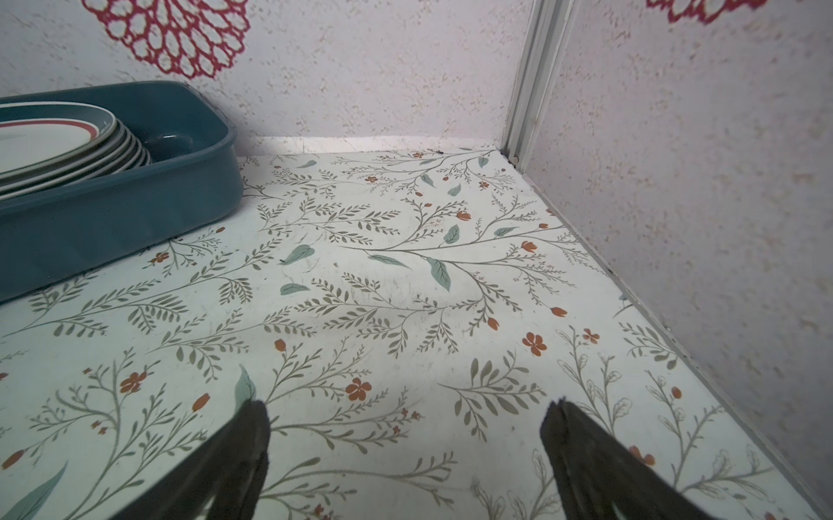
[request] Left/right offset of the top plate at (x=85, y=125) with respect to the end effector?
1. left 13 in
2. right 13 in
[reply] 1. left 13 in
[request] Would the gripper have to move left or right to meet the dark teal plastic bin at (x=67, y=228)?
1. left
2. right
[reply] 1. left
